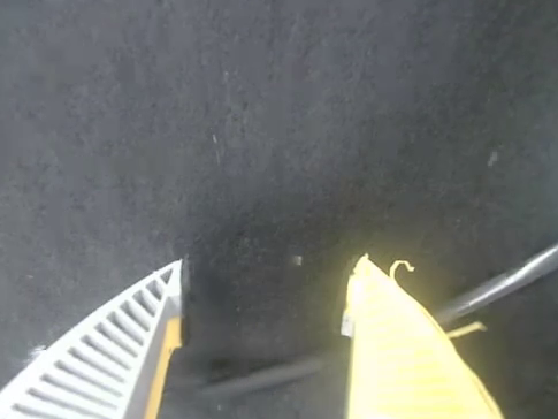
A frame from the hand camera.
is point (237, 182) closer than 300 mm to the camera
Reply YES or NO. YES.
how far is point (48, 274) from point (99, 180) in real life
I need it in mm. Digits only. 26
If you stretched a string from point (200, 8) straight to point (237, 182), how long would it be? I need it in mm. Digits only. 40
How much distance lies between point (199, 261) and point (232, 14), point to point? I need it in mm. Digits only. 58
Need depth of point (99, 180) from the camera. I need it in mm. Digits only. 120
what is distance of point (200, 8) to the camera
I need it in mm. Digits only. 115
Tell me the distance from the camera to point (199, 261). I need it in mm. Digits only. 126
How far does point (232, 14) lie from the point of view of this shot? I need it in mm. Digits only. 116
